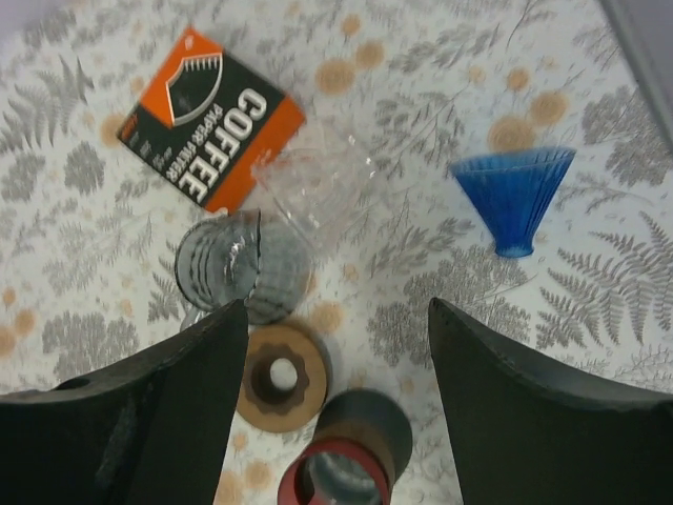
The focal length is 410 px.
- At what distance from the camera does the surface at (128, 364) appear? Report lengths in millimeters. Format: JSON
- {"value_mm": 88}
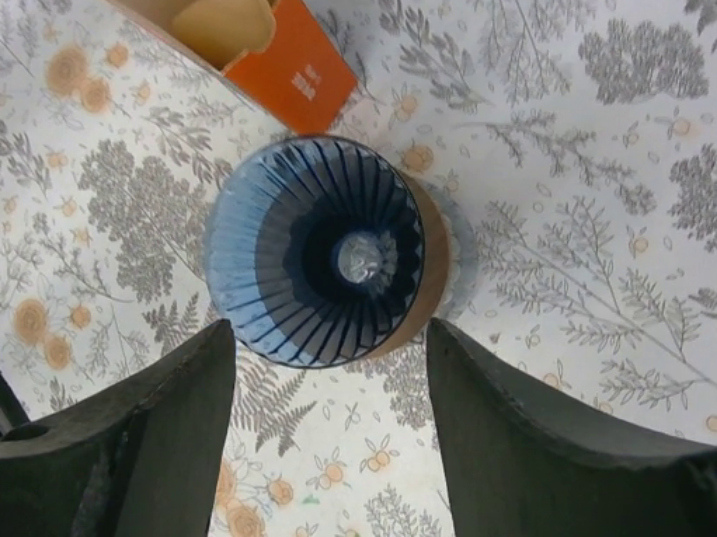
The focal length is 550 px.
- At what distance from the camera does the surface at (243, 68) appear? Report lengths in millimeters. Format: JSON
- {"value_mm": 272}
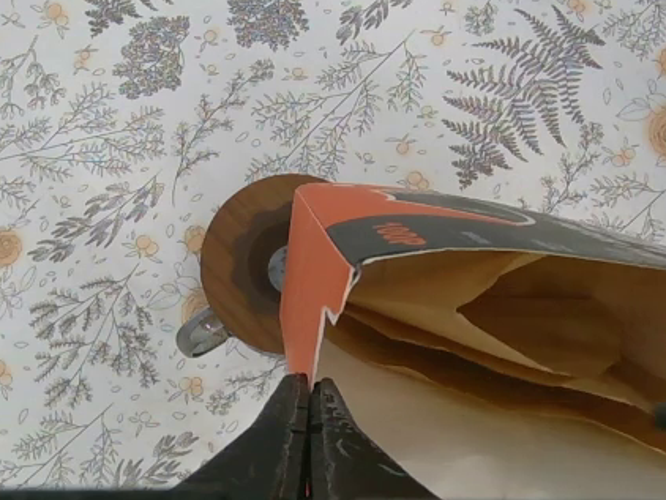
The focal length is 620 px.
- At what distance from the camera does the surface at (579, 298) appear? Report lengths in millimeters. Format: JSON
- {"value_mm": 209}
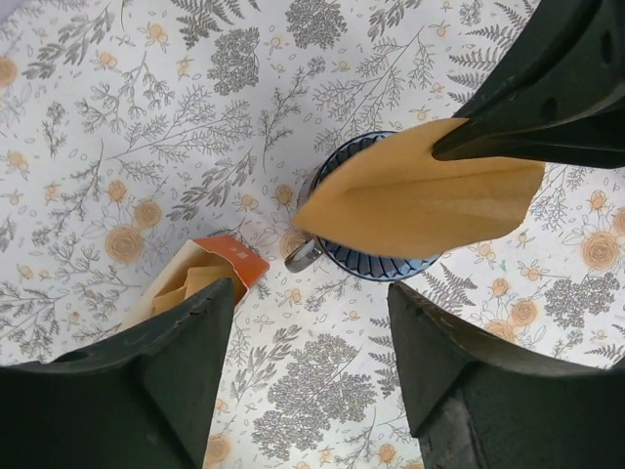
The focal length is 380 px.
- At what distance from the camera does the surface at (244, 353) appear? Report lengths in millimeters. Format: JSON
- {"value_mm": 406}
